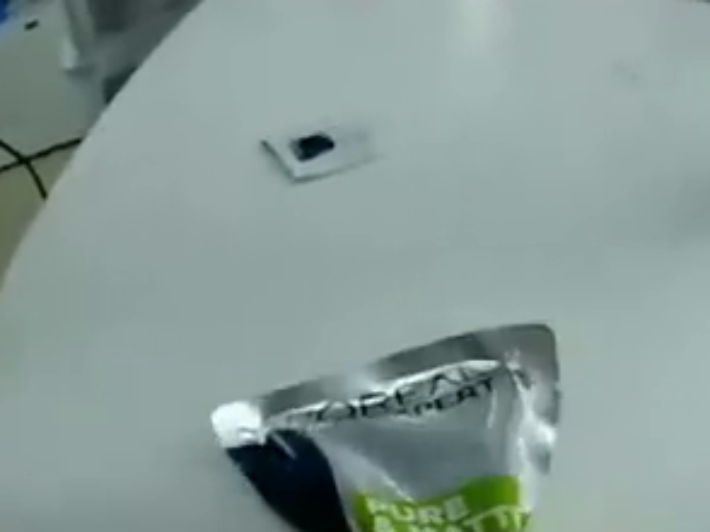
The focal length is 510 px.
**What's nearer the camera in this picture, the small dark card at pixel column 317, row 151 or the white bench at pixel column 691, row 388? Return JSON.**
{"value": "white bench"}

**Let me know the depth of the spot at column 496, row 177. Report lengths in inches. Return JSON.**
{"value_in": 10}

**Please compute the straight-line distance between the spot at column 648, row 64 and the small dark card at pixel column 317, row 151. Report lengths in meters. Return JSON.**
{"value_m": 0.35}

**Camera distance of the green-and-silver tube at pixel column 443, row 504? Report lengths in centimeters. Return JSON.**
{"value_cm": 10}

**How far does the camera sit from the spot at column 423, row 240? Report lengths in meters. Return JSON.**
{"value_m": 0.22}

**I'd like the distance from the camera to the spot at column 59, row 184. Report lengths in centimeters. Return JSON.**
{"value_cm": 32}

